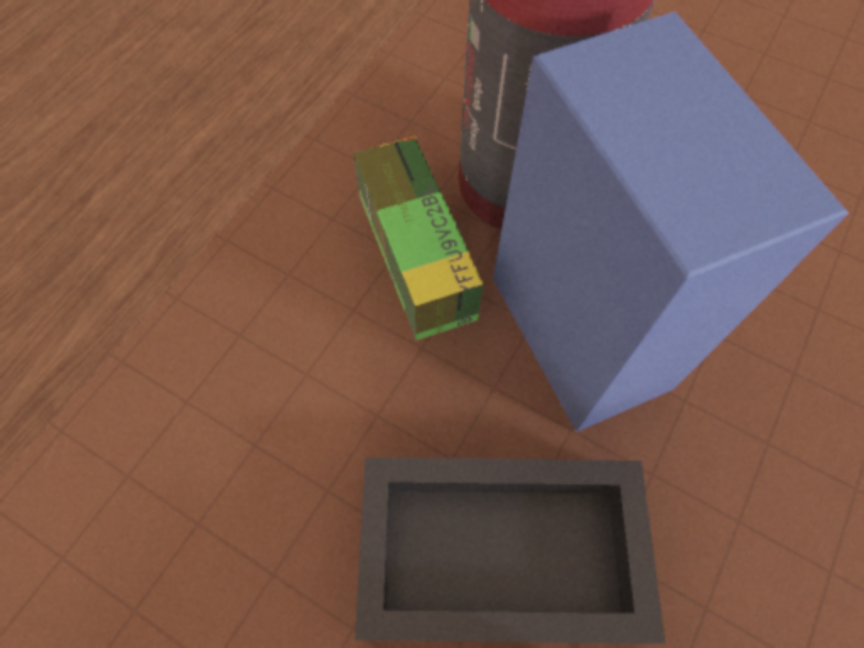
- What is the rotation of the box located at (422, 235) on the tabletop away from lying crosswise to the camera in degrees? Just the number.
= 70
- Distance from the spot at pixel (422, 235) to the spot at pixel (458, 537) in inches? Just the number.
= 4.2
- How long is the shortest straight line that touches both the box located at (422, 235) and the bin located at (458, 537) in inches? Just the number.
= 2.0
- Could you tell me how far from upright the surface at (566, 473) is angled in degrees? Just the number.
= 90
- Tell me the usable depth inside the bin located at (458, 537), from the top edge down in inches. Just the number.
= 0.6
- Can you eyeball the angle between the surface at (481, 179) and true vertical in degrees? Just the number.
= 0
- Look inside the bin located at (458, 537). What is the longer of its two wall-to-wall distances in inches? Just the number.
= 2.9
